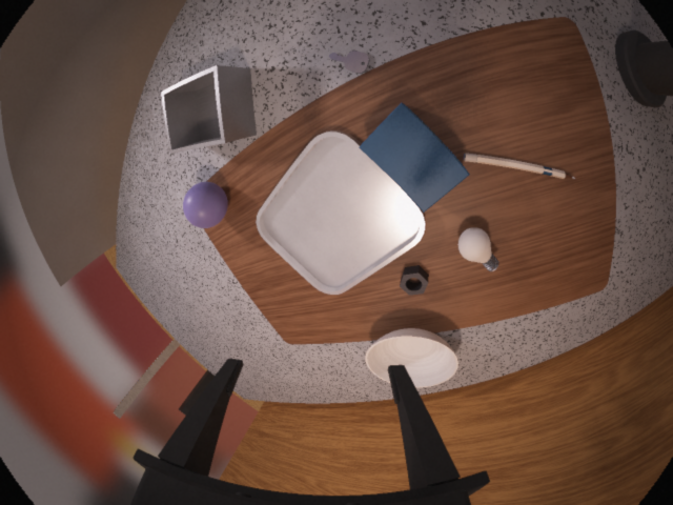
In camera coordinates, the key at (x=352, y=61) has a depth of 7.4 in.
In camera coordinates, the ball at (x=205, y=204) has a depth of 11.1 in.
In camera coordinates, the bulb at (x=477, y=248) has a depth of 8.5 in.
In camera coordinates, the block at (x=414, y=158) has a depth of 7.3 in.
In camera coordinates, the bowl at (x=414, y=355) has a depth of 14.7 in.
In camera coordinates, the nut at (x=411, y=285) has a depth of 11.8 in.
